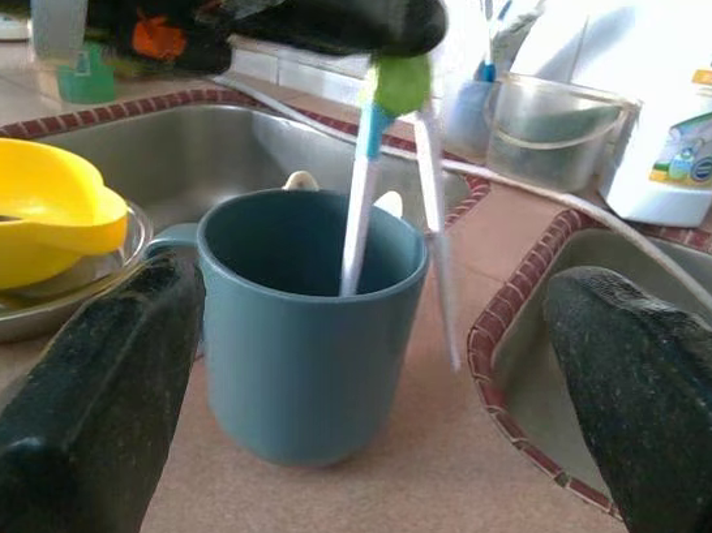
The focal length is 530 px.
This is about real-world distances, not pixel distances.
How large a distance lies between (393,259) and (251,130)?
1.694ft

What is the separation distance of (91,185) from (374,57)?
8.24 inches

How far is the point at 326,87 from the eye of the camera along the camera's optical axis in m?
0.696

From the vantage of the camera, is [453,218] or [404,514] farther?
[453,218]

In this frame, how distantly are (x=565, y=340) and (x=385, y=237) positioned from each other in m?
0.127

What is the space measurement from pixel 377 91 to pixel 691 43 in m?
0.348

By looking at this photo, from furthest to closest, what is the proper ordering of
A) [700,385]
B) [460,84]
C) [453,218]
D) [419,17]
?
[460,84] → [453,218] → [419,17] → [700,385]

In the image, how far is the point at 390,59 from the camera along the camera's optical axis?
6.47 inches

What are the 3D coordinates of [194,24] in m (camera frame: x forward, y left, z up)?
(0.121, 0.038, 0.058)

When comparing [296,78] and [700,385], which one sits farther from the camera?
[296,78]

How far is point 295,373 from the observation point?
17.6cm

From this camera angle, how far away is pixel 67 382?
0.189ft

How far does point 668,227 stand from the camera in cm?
47.1

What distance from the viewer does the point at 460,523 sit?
0.676ft

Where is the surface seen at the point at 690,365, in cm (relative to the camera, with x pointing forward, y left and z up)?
(6.5, -4.1, -1.2)

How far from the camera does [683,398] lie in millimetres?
64

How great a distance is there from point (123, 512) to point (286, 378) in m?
0.114

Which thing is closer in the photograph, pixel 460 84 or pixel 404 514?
pixel 404 514

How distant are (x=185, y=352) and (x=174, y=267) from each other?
0.56 inches

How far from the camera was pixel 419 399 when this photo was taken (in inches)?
10.16

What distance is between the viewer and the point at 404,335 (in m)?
0.187

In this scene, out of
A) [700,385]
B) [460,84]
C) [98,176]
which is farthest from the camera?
[460,84]

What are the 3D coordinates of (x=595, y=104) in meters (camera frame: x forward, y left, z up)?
(0.436, -0.199, 0.135)
